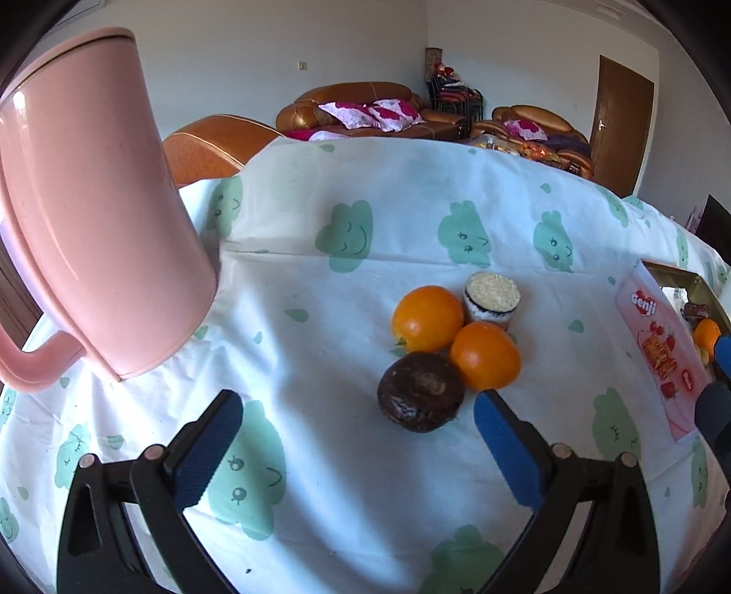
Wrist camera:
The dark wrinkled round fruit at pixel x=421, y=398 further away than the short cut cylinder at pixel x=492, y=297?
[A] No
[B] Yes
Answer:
[A]
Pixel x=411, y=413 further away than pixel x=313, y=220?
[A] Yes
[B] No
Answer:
[B]
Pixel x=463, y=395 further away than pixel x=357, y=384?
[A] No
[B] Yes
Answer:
[A]
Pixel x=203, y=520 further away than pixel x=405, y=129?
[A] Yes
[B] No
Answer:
[B]
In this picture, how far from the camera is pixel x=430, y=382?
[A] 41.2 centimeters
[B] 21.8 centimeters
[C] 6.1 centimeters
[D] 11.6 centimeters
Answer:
[D]
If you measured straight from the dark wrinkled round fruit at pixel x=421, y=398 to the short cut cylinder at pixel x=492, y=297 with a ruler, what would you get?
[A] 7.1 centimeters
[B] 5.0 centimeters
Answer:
[A]
